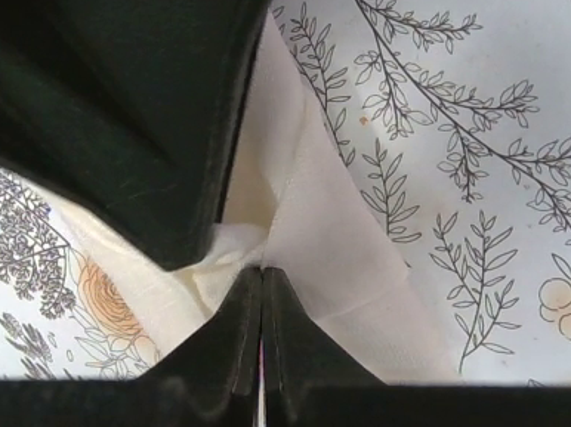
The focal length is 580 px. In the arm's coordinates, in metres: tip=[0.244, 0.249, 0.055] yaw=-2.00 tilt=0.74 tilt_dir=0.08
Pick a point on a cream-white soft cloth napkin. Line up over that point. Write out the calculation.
Cream-white soft cloth napkin: pixel (299, 217)
Spot straight below the gripper: (317, 239)
Gap right in the picture ≈ 0.007 m, ignoring height (the point only appears left of the landing spot because of the viewpoint)
Gap up in the picture ≈ 0.015 m
Picture right, in the arm's axes = (cos(yaw), sin(yaw)) = (cos(-2.00), sin(-2.00)) = (-0.416, -0.909)
Picture up, in the arm's axes = (-sin(yaw), cos(yaw)) = (0.909, -0.416)
Move = gap right × picture right + gap up × picture up = 0.007 × (-0.416, -0.909) + 0.015 × (0.909, -0.416) = (0.011, -0.013) m
Goal = tip + move = (0.244, 0.249) + (0.011, -0.013) = (0.255, 0.236) m
Length of the move = √(0.011² + (-0.013)²) = 0.017 m
Lined up before moving (within 0.02 m)? 0.017 < 0.02, so yes
